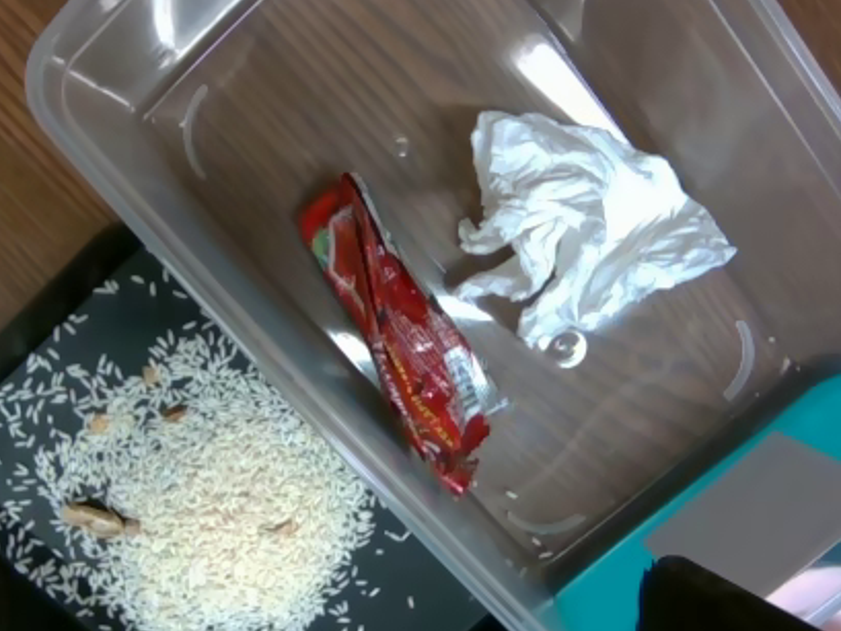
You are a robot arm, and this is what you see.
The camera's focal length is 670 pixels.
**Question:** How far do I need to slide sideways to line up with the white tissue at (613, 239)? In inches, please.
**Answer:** Looks like 4.4 in to the right.

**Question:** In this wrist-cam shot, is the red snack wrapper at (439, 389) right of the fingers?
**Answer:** Yep.

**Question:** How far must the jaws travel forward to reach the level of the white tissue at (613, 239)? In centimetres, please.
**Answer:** Close to 18.0 cm.

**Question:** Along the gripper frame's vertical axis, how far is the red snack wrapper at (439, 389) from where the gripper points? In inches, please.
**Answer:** It's 2.7 in down.

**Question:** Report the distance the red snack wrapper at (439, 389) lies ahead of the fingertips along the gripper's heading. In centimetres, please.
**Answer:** I'd say 17.6 cm.

